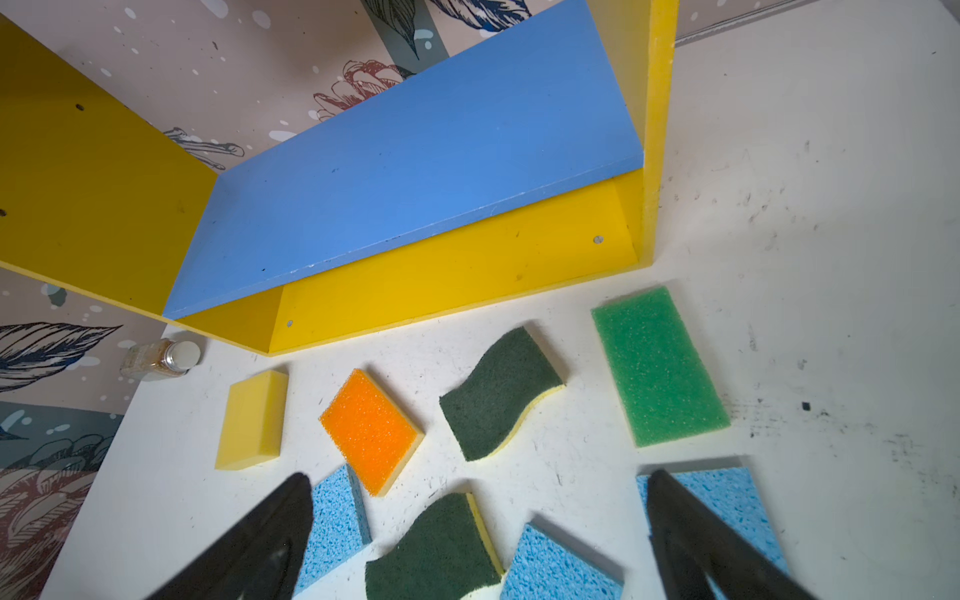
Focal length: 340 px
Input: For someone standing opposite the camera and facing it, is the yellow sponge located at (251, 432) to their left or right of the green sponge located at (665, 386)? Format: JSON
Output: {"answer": "right"}
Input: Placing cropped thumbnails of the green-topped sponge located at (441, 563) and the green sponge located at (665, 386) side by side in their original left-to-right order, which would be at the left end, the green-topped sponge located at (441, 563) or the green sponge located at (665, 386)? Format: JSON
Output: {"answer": "the green-topped sponge"}
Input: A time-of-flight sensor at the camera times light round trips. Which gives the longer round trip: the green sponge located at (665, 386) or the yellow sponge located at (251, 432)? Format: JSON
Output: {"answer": "the yellow sponge"}
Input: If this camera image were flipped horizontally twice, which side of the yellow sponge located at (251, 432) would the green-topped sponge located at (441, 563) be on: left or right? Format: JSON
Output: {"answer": "right"}
